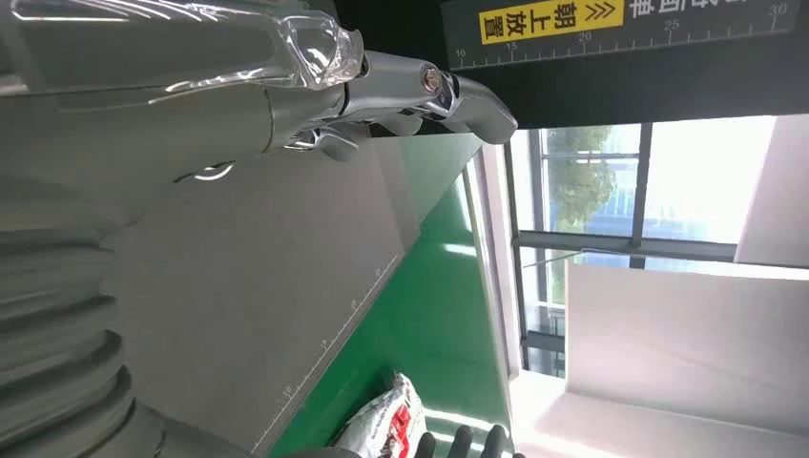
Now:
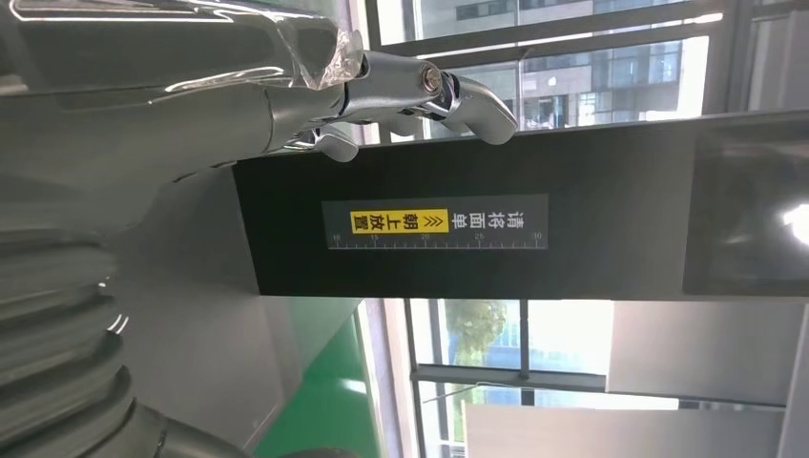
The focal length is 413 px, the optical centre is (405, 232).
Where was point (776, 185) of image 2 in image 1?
out of view
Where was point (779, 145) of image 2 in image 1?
out of view
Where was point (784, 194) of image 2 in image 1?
out of view
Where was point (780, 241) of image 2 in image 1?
out of view
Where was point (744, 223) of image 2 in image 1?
out of view
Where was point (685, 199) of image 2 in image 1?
out of view
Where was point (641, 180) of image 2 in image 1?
out of view
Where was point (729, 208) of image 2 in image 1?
out of view
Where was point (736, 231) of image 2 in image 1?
out of view
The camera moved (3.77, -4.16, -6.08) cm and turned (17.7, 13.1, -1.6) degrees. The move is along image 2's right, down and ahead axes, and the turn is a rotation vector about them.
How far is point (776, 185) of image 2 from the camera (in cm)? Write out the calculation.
Match in image 1: out of view, so can't triangulate
Estimated depth ≈ 31.4 cm
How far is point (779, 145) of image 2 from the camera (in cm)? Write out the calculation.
Match in image 1: out of view, so can't triangulate
Estimated depth ≈ 30.6 cm
